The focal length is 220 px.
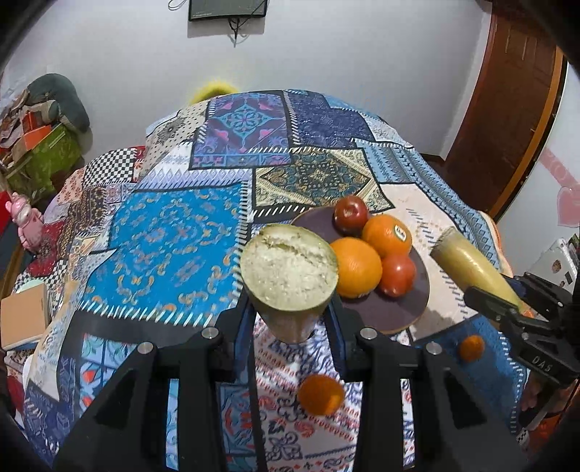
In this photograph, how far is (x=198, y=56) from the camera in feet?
2.752

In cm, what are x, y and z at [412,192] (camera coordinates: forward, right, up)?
(39.1, 24.0, 8.2)

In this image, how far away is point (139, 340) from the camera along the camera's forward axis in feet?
0.532

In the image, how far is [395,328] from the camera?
192 millimetres

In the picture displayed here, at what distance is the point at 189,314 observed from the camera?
0.193 meters

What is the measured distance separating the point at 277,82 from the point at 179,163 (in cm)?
106.0

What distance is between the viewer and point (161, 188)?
1.156 ft

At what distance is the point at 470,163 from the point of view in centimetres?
149.6

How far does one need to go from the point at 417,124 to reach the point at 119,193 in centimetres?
209.3

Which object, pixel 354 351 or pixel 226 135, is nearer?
pixel 354 351

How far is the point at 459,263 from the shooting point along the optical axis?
14.1 cm

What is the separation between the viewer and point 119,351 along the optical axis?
149mm

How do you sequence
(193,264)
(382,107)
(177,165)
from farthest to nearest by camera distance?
(382,107), (177,165), (193,264)

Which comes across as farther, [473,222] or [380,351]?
[473,222]

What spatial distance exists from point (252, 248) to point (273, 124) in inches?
17.55

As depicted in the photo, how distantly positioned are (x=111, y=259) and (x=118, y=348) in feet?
0.412

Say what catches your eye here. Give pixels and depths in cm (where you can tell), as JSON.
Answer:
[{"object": "patchwork cloth", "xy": [174, 247], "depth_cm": 24.7}, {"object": "tomato", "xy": [397, 274], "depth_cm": 21.4}, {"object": "wooden door", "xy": [508, 109]}, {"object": "red apple", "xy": [350, 214], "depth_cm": 28.1}, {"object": "pink toy", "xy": [27, 222]}, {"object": "cardboard box", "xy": [22, 316]}]

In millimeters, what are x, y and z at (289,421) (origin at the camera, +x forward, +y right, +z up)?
(134, -1, -152)
